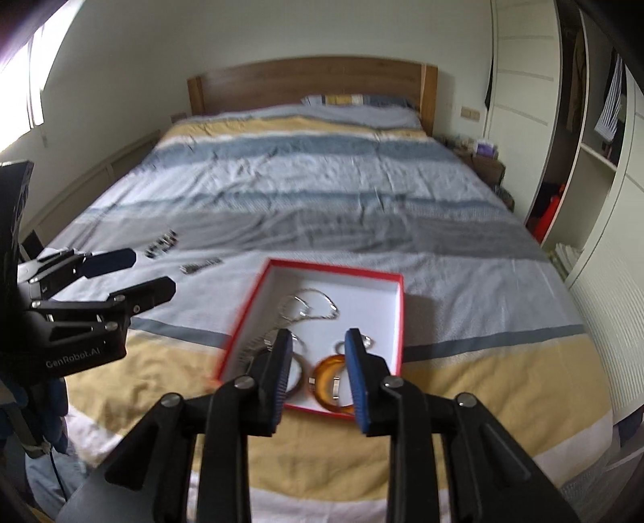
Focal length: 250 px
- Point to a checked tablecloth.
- I can't answer that: there isn't a checked tablecloth in the photo.
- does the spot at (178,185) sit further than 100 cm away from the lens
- Nope.
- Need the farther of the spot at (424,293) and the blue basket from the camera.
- The camera can't see the blue basket from here.
